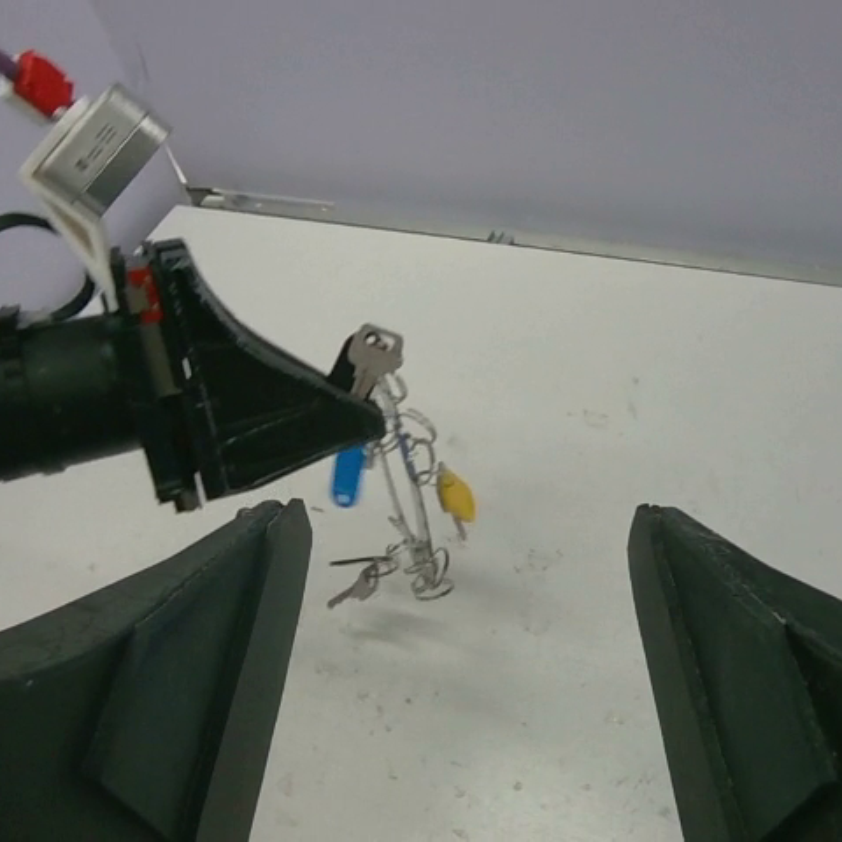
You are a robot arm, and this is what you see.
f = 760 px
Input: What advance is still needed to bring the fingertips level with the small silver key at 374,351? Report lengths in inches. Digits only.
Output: 6.4
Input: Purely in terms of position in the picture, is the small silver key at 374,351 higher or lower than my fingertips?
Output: higher
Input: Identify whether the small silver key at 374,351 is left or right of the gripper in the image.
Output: left
